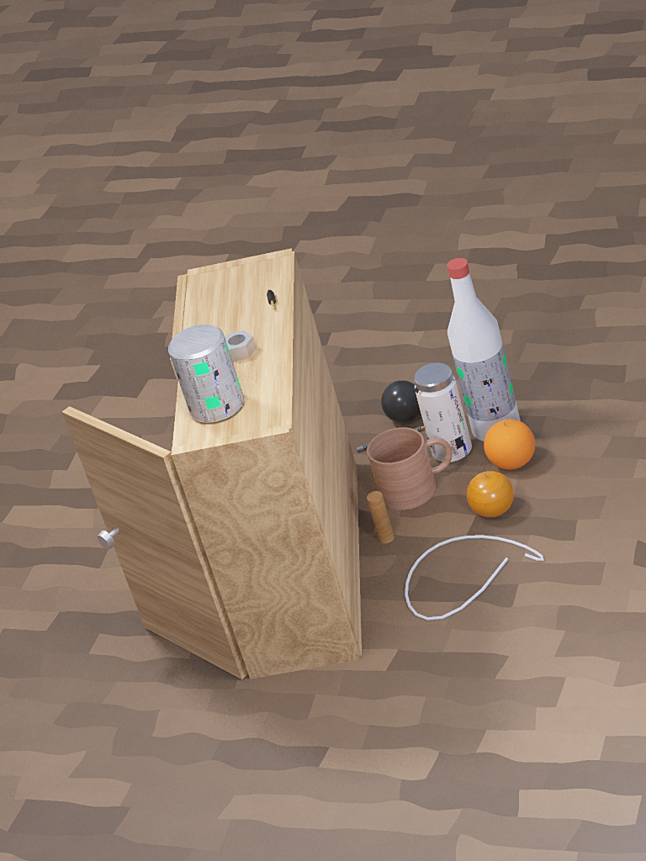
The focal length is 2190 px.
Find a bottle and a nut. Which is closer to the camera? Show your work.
Bottle: pixel (479, 356), depth ≈ 322.9 cm
Nut: pixel (240, 345), depth ≈ 292.3 cm
Depths: 292.3 < 322.9
Answer: nut
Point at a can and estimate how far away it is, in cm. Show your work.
Position in the image: (206, 373)
Edges: (191, 327), (222, 420)
Apparent span = √((222 − 191)² + (420 − 327)²) = 98 px
Physical span ≈ 12.7 cm
Distance = focal length × physical span ÷ apparent span = 2190 × 12.7 ÷ 98 = 283.8 cm
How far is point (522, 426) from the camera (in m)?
3.23
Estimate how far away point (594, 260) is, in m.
3.65
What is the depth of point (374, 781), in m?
2.81
